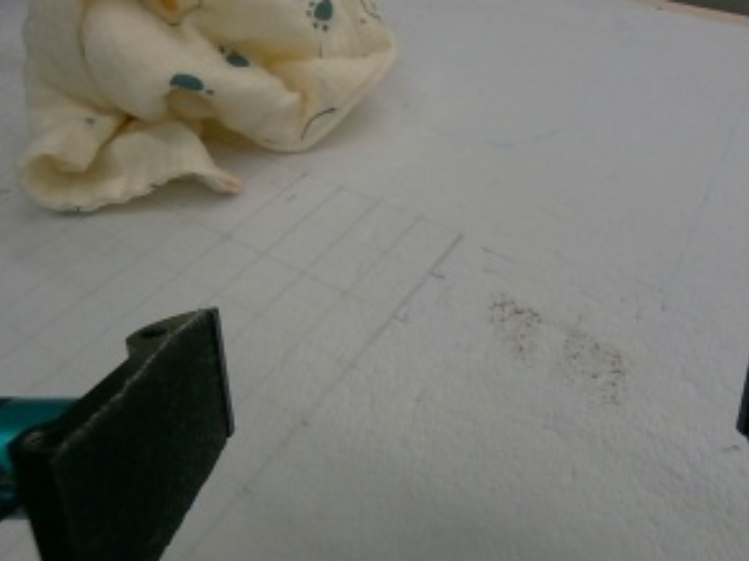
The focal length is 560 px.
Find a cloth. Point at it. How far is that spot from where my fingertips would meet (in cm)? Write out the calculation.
Where the fingertips would meet: pixel (468, 340), depth ≈ 11.2 cm
Cloth: pixel (150, 70), depth ≈ 20.6 cm
Ahead = object depth - fingertip depth = 20.6 - 11.2 = 9.4 cm
Right of the fingertips ≈ -11.0 cm
Down from the fingertips ≈ -9.5 cm
Distance = sqrt(ahead^2 + right^2 + down^2) = sqrt(9.4^2 + (-11.0)^2 + (-9.5)^2) = 17.3 cm
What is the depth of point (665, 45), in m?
0.325
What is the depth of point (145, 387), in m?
0.071
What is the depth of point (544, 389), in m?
0.169
